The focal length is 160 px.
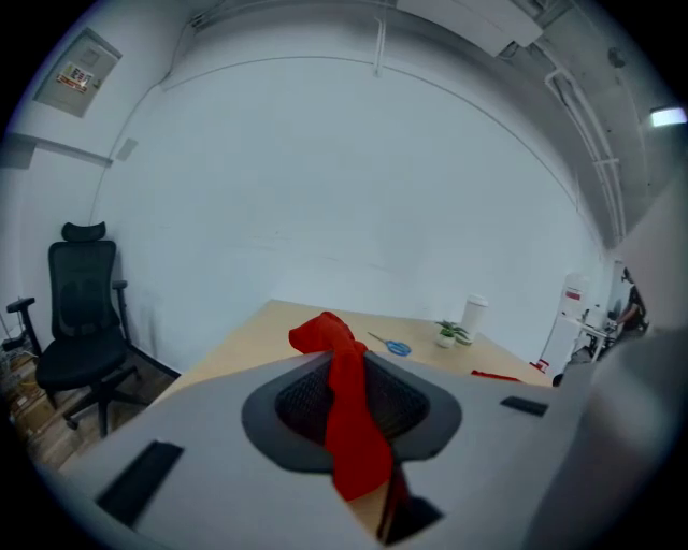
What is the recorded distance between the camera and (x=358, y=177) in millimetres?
626

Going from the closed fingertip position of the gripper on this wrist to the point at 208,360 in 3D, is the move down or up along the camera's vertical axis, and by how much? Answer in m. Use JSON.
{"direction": "down", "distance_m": 0.123}

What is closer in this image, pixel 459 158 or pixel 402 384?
pixel 402 384

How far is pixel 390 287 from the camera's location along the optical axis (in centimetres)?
70.8

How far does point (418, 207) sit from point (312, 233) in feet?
1.579

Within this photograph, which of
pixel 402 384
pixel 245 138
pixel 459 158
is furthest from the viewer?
pixel 459 158

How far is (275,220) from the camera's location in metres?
0.624

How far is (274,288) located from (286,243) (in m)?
0.200

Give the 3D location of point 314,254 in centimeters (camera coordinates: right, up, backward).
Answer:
(-13.3, 8.3, -65.8)

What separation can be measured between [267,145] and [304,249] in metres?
0.511

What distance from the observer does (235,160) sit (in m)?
0.562

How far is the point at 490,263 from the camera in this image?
2.444 ft

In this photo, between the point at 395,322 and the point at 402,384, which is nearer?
the point at 402,384

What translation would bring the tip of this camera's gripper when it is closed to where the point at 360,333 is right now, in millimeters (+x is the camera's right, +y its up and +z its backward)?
(38, -145, -412)

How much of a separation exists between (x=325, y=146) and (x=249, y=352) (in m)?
0.790

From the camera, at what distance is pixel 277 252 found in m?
0.644

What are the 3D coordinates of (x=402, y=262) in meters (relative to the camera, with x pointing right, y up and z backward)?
(0.246, 0.051, -0.696)

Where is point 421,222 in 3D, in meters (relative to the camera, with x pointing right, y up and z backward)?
(0.337, 0.231, -0.677)

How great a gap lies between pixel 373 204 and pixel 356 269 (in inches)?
11.14

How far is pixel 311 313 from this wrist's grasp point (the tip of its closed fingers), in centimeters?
53.2

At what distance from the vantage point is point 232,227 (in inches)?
23.95

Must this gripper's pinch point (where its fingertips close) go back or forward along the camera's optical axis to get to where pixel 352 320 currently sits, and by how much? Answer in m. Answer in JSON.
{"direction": "forward", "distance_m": 0.502}

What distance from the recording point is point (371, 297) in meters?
0.706

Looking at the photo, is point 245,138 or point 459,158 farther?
point 459,158

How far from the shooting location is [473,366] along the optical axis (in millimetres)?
379

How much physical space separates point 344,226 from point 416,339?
1.696 feet

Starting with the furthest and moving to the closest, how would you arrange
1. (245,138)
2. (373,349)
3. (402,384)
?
(245,138) → (373,349) → (402,384)
